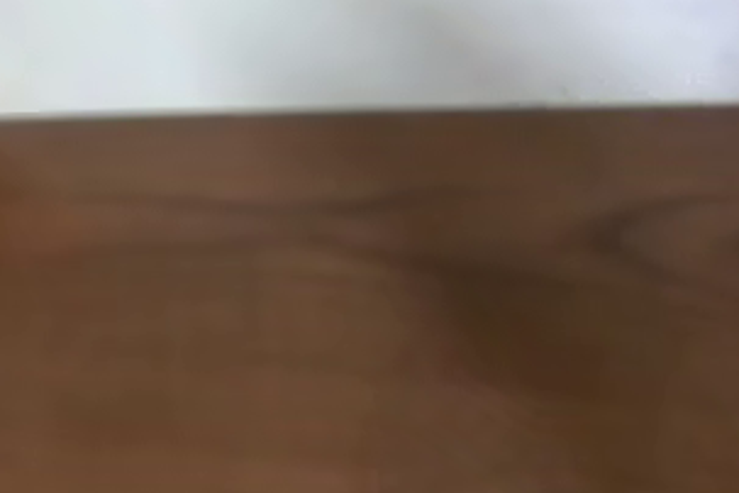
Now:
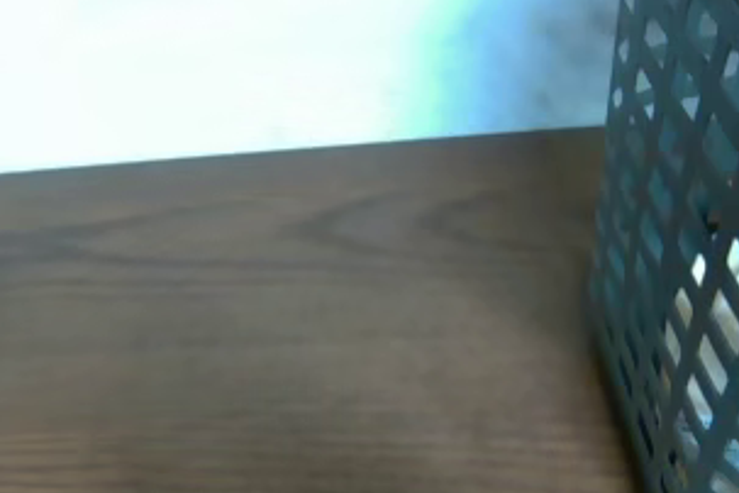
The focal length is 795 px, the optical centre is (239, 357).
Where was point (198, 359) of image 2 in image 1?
[463, 401]
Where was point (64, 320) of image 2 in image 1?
[322, 330]
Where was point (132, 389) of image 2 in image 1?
[394, 428]
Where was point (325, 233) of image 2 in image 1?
[616, 244]
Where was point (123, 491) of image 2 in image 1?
out of view
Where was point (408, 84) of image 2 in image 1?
out of view
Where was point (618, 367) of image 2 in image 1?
out of view
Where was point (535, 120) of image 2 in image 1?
out of view
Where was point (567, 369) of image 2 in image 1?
out of view
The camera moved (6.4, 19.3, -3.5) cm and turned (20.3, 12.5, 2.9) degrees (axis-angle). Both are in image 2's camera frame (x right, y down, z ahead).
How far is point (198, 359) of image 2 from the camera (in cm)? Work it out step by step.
In image 1: (463, 401)
Lens distortion: small
With the camera's turn undone = (463, 401) rotated by (-20.3, -12.5, -2.9) degrees = (303, 687)
Disparity in y = 687 - 359 = 328 px
Pixels from centre = 687 - 357 = 330 px
Depth = (focal length * move down - pixels from centre * move ahead) / disparity = (795 * 19.3 - 330 * (-3.5)) / 328 = (15343.5 - (-1155)) / 328 = 16498.5 / 328 = 50.3 cm
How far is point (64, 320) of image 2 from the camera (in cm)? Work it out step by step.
In image 1: (322, 330)
Lens distortion: small
With the camera's turn undone = (322, 330) rotated by (-20.3, -12.5, -2.9) degrees = (152, 622)
Disparity in y = 622 - 320 = 302 px
Pixels from centre = 622 - 357 = 265 px
Depth = (focal length * move down - pixels from centre * move ahead) / disparity = (795 * 19.3 - 265 * (-3.5)) / 302 = (15343.5 - (-927.5)) / 302 = 16271 / 302 = 53.9 cm
